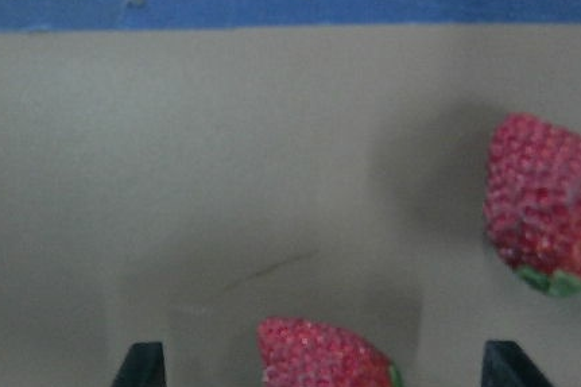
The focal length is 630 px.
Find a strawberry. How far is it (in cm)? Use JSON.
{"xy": [565, 200], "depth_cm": 12.6}
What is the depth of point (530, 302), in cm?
15.8
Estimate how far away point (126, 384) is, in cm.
12.7
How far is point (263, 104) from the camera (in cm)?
14.3
